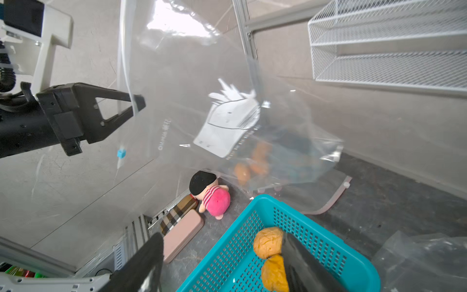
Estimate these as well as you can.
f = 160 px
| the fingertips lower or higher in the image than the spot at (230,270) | higher |
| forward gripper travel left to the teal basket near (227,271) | 7 in |
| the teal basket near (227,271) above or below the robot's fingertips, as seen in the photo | below |
